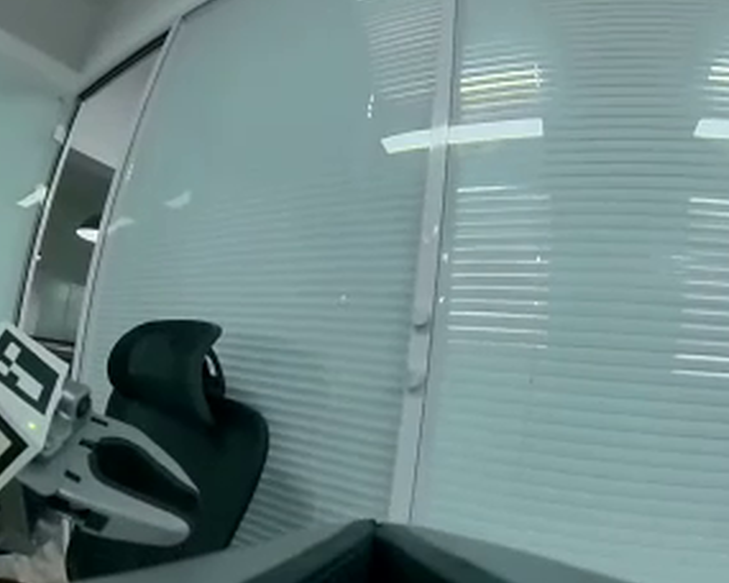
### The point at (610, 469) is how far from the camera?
43.0 centimetres

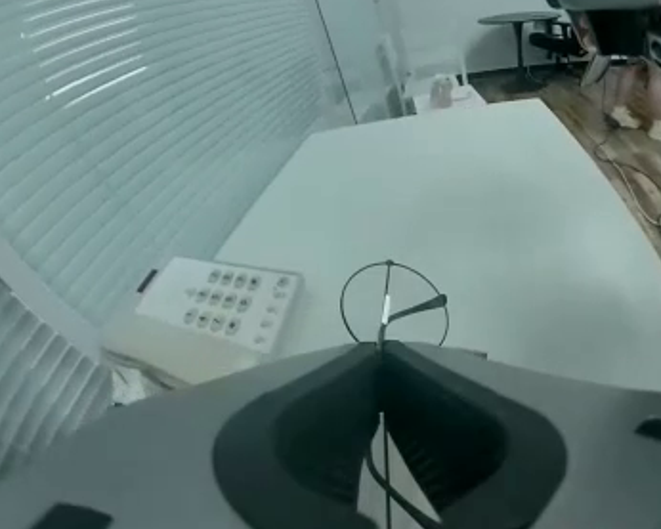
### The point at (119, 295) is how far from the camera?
36.8 centimetres

